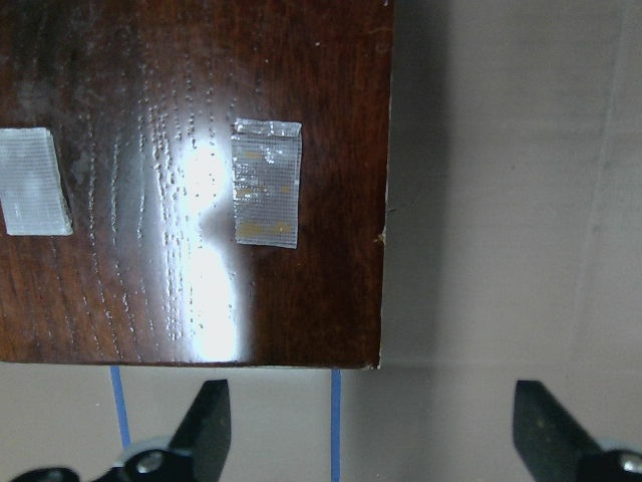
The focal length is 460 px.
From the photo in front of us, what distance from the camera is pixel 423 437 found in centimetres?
51.6

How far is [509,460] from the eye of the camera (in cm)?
52.2

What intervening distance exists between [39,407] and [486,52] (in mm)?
588

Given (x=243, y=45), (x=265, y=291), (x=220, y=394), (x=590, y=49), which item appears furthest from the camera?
(x=590, y=49)

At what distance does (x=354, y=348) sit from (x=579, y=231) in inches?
11.80

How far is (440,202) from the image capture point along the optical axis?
0.436 meters

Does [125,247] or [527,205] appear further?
[527,205]

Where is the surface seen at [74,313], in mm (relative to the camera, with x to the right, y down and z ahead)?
(-136, 40, 251)

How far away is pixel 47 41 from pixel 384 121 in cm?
16.0

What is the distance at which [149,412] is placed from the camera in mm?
518

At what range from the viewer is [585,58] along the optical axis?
1.288 feet

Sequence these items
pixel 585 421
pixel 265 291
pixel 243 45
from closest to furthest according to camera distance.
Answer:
pixel 243 45 → pixel 265 291 → pixel 585 421

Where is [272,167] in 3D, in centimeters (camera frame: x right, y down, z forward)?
(-2.6, -3.5, 22.4)

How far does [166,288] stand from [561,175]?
35.8 cm

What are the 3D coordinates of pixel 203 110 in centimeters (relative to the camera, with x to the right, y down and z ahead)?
(-5.8, -6.1, 21.9)

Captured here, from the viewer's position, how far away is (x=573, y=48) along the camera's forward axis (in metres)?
0.391

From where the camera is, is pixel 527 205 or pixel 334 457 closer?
pixel 527 205

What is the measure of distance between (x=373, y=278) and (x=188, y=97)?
12.6 centimetres

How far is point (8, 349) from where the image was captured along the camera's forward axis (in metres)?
0.259

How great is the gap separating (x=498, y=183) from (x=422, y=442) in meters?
0.297

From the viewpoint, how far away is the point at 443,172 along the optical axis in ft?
1.403

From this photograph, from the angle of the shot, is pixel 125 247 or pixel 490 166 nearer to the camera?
pixel 125 247

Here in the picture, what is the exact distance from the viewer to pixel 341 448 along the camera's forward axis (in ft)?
1.711
